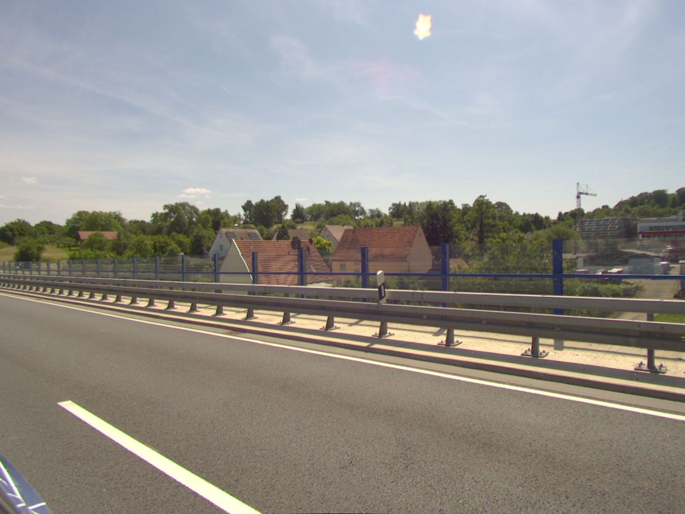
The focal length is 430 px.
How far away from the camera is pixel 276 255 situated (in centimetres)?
5667

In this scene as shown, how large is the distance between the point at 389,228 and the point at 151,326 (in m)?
62.4

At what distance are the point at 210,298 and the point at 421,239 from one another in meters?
60.0

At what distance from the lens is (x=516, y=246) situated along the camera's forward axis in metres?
38.7

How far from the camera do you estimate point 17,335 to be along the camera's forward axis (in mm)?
9452

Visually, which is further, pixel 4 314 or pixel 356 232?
pixel 356 232

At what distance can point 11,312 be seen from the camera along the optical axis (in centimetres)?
1457

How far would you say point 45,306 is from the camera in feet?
53.6

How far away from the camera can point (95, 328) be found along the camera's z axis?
1033cm

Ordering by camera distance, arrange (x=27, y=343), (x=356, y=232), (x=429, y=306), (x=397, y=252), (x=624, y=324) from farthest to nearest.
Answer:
(x=356, y=232)
(x=397, y=252)
(x=27, y=343)
(x=429, y=306)
(x=624, y=324)

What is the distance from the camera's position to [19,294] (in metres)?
22.6

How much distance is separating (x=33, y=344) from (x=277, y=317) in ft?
16.0

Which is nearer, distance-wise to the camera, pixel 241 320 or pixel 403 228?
pixel 241 320

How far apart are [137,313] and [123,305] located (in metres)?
2.59

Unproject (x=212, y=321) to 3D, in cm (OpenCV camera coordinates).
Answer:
(-315, 152, 1039)

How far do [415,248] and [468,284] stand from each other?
2840cm

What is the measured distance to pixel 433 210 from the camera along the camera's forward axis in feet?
253

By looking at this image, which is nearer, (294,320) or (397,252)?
(294,320)

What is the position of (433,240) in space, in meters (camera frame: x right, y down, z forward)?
(16.44, -2.88, 77.12)

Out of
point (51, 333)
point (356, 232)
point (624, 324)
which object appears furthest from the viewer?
point (356, 232)

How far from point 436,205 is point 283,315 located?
7295 centimetres

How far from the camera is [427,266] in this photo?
70.3m

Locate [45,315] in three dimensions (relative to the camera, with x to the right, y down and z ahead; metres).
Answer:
(-9.07, 1.75, 13.03)
